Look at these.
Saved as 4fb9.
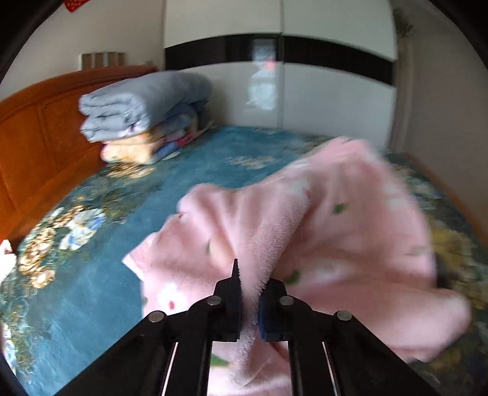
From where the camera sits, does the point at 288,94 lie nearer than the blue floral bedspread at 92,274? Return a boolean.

False

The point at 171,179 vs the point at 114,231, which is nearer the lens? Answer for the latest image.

That would be the point at 114,231.

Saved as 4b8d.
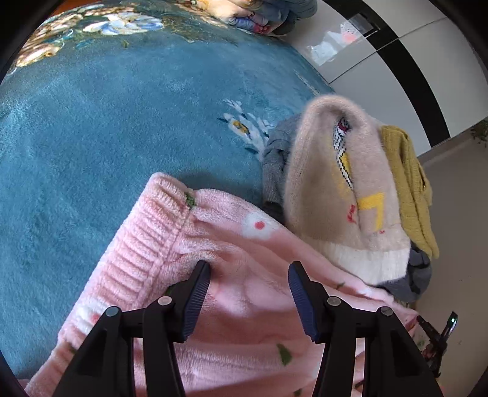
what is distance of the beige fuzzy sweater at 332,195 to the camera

About 0.205 m from the camera.

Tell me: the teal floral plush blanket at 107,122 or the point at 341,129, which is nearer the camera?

Going with the teal floral plush blanket at 107,122.

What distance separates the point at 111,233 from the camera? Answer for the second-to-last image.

Close to 0.430 m.

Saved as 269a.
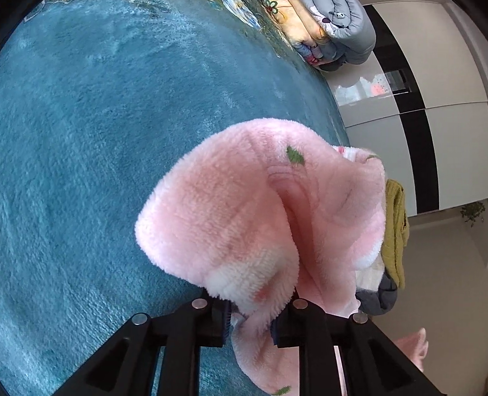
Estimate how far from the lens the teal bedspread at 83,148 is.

About 0.068 m from the camera.

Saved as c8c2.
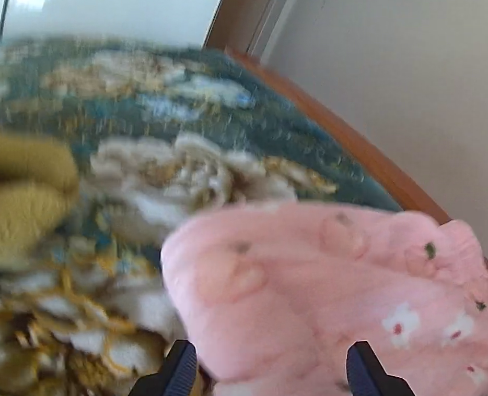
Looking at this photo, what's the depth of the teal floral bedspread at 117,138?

It's roughly 0.400 m from the lens.

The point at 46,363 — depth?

Roughly 0.154 m.

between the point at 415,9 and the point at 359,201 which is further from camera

The point at 415,9 is deeper.

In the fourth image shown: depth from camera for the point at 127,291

0.222 m from the camera.

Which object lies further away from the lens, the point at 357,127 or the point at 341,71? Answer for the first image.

It's the point at 357,127.

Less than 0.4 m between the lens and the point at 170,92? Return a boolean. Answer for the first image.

False

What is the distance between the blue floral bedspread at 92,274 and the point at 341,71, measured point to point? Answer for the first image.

About 1.917 m.

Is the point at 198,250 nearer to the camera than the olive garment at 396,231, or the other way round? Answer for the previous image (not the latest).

The point at 198,250.

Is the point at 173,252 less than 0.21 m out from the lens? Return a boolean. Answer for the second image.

True

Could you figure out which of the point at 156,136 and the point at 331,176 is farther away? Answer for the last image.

It would be the point at 331,176.

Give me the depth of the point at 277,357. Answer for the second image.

Estimated at 0.102 m.

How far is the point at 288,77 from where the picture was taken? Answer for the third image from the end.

It's 0.480 m away.

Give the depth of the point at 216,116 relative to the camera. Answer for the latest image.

Its depth is about 0.565 m.

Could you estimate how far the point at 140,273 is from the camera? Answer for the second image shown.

0.095 m, roughly.

